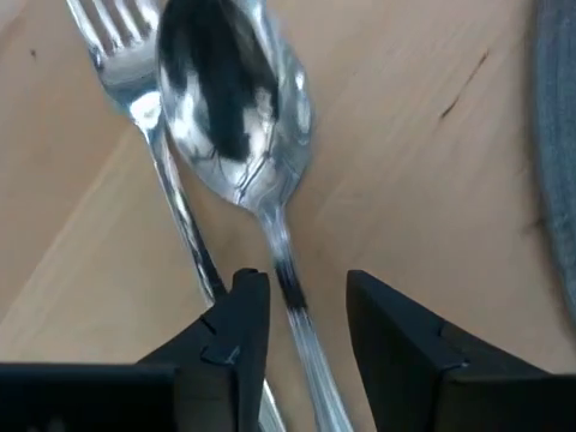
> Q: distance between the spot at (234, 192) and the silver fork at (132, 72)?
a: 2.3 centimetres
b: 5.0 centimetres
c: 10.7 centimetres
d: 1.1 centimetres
b
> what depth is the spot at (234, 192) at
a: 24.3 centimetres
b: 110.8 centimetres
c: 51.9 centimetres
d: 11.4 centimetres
d
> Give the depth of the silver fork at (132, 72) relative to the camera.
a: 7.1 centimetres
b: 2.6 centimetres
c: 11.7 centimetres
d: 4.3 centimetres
c
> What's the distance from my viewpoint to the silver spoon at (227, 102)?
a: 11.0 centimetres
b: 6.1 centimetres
a
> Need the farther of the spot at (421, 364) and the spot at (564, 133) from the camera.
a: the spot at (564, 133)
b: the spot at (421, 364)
a
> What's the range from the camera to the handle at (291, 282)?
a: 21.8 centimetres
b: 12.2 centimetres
b
